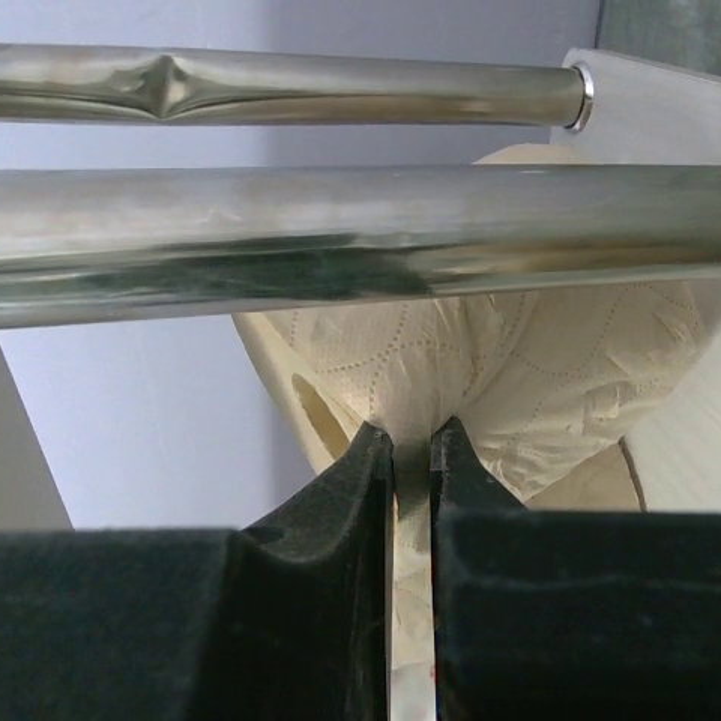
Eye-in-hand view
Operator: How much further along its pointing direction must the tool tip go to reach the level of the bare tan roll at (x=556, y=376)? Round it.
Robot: 0.02 m.
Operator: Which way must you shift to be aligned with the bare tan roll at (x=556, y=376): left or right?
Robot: Right.
